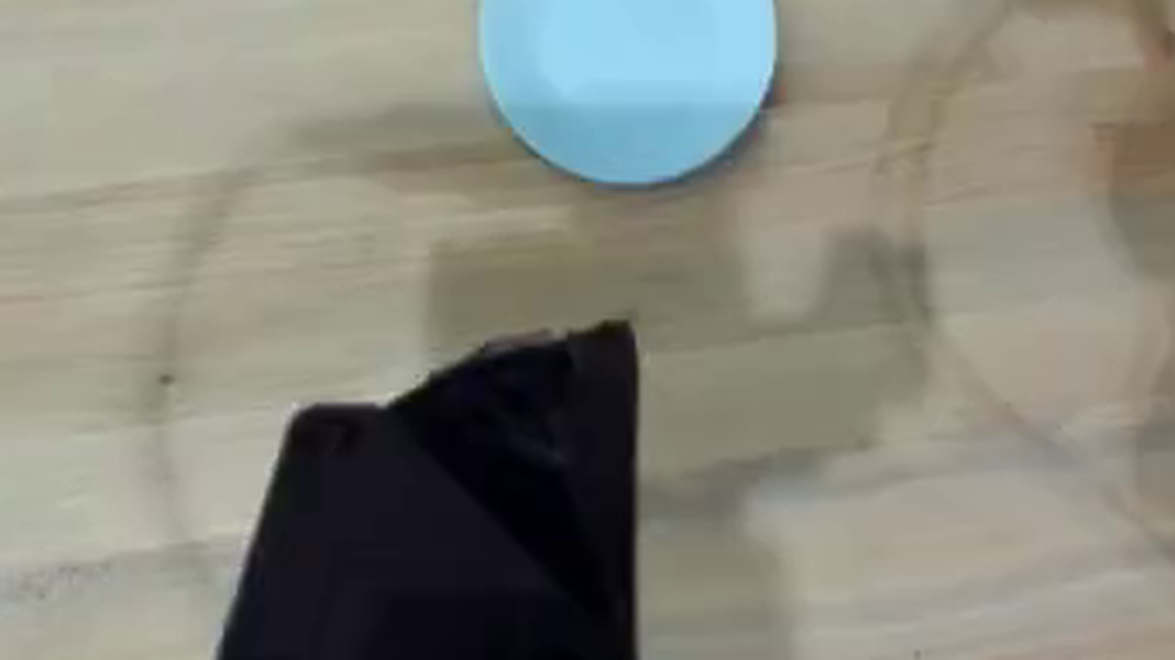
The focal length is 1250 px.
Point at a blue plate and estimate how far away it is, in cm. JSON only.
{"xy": [630, 22], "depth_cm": 48.5}
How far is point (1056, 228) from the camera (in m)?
0.510
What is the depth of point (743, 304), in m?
0.498
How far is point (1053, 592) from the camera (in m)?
0.514
